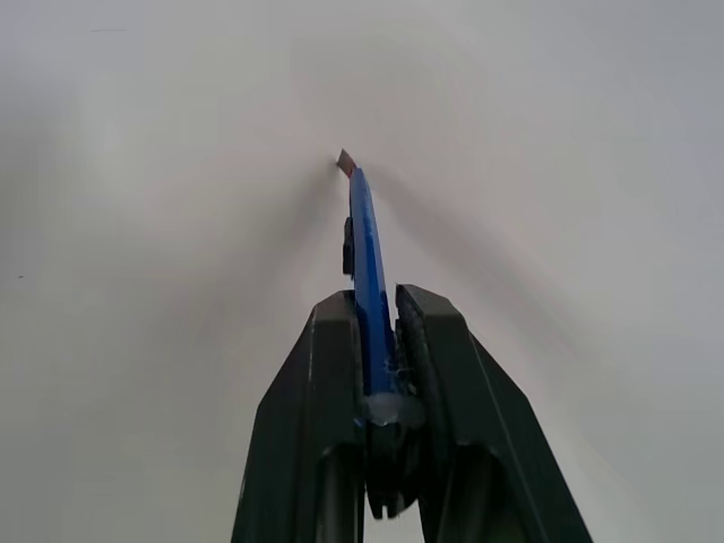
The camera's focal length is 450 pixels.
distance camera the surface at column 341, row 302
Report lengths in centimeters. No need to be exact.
Roughly 8 cm.
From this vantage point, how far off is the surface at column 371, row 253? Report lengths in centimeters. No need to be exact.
Roughly 9 cm.
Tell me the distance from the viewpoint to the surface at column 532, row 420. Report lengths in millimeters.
Roughly 61 mm.
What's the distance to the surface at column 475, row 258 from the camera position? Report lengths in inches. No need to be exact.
Roughly 6 in.
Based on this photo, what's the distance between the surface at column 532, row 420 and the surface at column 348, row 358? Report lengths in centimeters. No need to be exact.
Roughly 3 cm.
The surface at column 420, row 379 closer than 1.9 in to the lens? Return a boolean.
False
